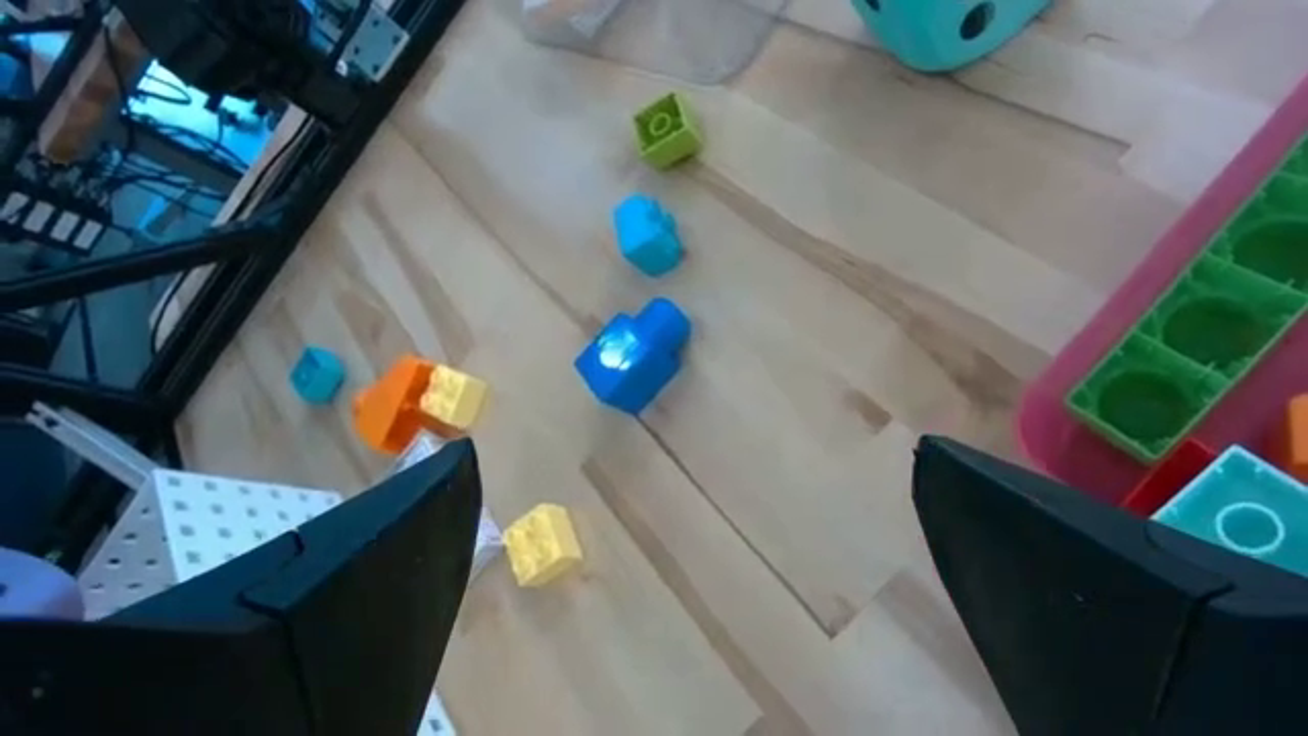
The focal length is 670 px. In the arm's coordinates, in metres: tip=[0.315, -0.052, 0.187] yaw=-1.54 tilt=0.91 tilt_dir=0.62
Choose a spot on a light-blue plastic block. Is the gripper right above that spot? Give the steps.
Light-blue plastic block: pixel (1241, 503)
Spot straight below the gripper: (965, 554)
Error right in the picture ~ 0.080 m
Error up in the picture ~ 0.007 m
Picture right, in the arm's axes = (cos(yaw), sin(yaw)) = (cos(-1.54), sin(-1.54)) = (0.031, -1.000)
Picture up, in the arm's axes = (-sin(yaw), cos(yaw)) = (1.000, 0.031)
Move = error right * picture right + error up * picture up = 0.080 * (0.031, -1.000) + 0.007 * (1.000, 0.031) = (0.009, -0.080) m
New position = tip + move = (0.315, -0.052) + (0.009, -0.080) = (0.324, -0.132) m
Length of the move = sqrt(0.009**2 + (-0.080)**2) = 0.081 m
Lined up (within 0.02 m)? 0.081 >= 0.02, so no
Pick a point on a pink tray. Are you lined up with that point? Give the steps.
Pink tray: pixel (1073, 456)
Spot straight below the gripper: (965, 554)
Error right in the picture ~ 0.043 m
Error up in the picture ~ 0.034 m
Picture right, in the arm's axes = (cos(yaw), sin(yaw)) = (cos(-1.54), sin(-1.54)) = (0.031, -1.000)
Picture up, in the arm's axes = (-sin(yaw), cos(yaw)) = (1.000, 0.031)
Move = error right * picture right + error up * picture up = 0.043 * (0.031, -1.000) + 0.034 * (1.000, 0.031) = (0.035, -0.042) m
New position = tip + move = (0.315, -0.052) + (0.035, -0.042) = (0.350, -0.094) m
Length of the move = sqrt(0.035**2 + (-0.042)**2) = 0.055 m
Lined up (within 0.02 m)? 0.055 >= 0.02, so no
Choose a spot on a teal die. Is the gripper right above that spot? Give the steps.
Teal die: pixel (937, 33)
Spot straight below the gripper: (965, 554)
Error right in the picture ~ 0.028 m, ignoring height (the point only appears left of the landing spot because of the viewpoint)
Error up in the picture ~ 0.215 m
Picture right, in the arm's axes = (cos(yaw), sin(yaw)) = (cos(-1.54), sin(-1.54)) = (0.031, -1.000)
Picture up, in the arm's axes = (-sin(yaw), cos(yaw)) = (1.000, 0.031)
Move = error right * picture right + error up * picture up = 0.028 * (0.031, -1.000) + 0.215 * (1.000, 0.031) = (0.216, -0.021) m
New position = tip + move = (0.315, -0.052) + (0.216, -0.021) = (0.531, -0.073) m
Length of the move = sqrt(0.216**2 + (-0.021)**2) = 0.217 m
Lined up (within 0.02 m)? 0.217 >= 0.02, so no
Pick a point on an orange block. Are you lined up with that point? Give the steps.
Orange block: pixel (1292, 442)
Spot straight below the gripper: (965, 554)
Error right in the picture ~ 0.099 m
Error up in the picture ~ 0.027 m
Picture right, in the arm's axes = (cos(yaw), sin(yaw)) = (cos(-1.54), sin(-1.54)) = (0.031, -1.000)
Picture up, in the arm's axes = (-sin(yaw), cos(yaw)) = (1.000, 0.031)
Move = error right * picture right + error up * picture up = 0.099 * (0.031, -1.000) + 0.027 * (1.000, 0.031) = (0.030, -0.098) m
New position = tip + move = (0.315, -0.052) + (0.030, -0.098) = (0.345, -0.150) m
Length of the move = sqrt(0.030**2 + (-0.098)**2) = 0.102 m
Lined up (within 0.02 m)? 0.102 >= 0.02, so no
